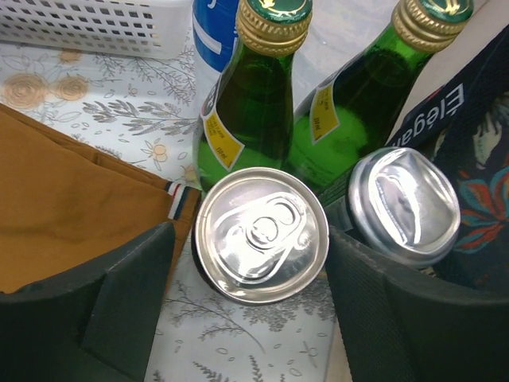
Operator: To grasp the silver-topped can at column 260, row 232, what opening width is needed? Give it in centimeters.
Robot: Approx. 5.5 centimeters
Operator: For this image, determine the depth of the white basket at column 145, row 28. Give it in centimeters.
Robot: Approx. 25.1 centimeters
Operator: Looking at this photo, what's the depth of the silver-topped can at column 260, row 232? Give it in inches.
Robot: Approx. 4.9 inches
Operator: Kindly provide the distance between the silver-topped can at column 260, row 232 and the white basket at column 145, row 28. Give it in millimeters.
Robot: Approx. 214 millimeters
